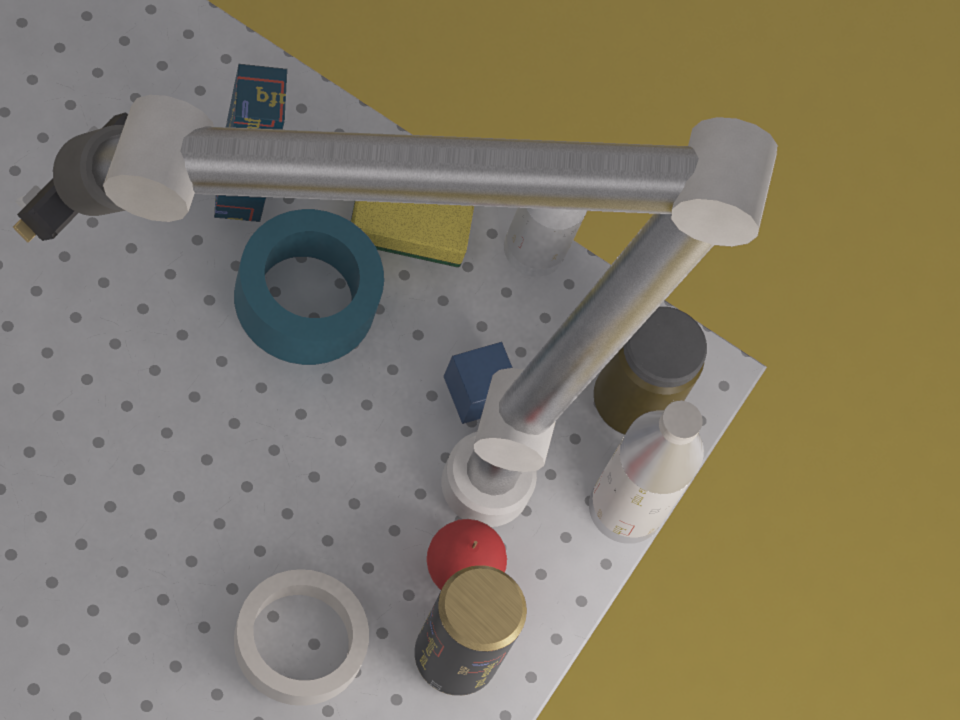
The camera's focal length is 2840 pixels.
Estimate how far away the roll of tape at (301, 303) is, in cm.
227.2
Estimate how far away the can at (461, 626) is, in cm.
208.9
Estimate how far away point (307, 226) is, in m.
2.259
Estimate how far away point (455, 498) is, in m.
2.213
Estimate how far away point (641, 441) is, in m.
2.126
